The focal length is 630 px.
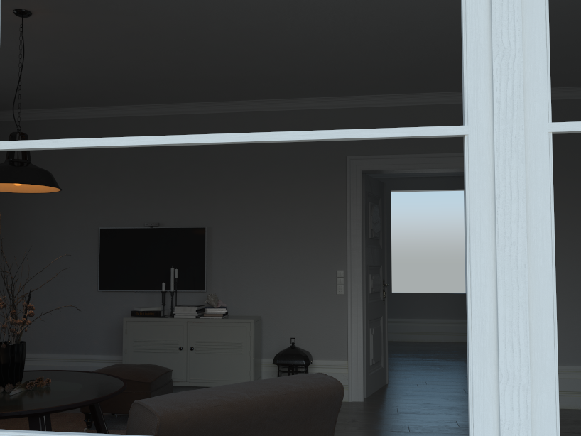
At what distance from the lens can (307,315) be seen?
5718 millimetres

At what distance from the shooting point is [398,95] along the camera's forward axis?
18.7 feet

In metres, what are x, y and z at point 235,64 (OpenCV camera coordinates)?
(-0.42, -1.17, 4.81)

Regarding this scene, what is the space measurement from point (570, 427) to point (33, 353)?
188 inches

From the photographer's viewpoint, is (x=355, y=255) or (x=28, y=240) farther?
(x=28, y=240)

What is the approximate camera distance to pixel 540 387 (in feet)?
3.76

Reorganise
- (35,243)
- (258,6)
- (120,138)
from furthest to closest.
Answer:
(35,243)
(258,6)
(120,138)

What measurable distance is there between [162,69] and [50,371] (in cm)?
239

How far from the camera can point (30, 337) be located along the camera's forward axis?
19.9ft

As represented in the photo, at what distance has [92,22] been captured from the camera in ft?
13.0

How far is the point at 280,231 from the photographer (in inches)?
229

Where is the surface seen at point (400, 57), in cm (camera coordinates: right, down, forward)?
(81, -118, 470)

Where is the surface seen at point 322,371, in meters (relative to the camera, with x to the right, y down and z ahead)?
(0.29, 1.37, 5.64)

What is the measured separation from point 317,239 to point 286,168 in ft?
2.36

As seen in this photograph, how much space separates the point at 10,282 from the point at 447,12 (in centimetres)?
473

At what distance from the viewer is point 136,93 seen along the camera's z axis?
560 cm

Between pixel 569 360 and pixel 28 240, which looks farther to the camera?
pixel 28 240

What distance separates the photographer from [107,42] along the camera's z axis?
4.32 metres

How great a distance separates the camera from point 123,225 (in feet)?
19.7

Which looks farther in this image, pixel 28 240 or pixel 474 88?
pixel 28 240

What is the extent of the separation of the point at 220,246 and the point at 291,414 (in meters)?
3.79

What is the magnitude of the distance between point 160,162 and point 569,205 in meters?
3.71

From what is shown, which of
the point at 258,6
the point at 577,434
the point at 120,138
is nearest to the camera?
the point at 120,138
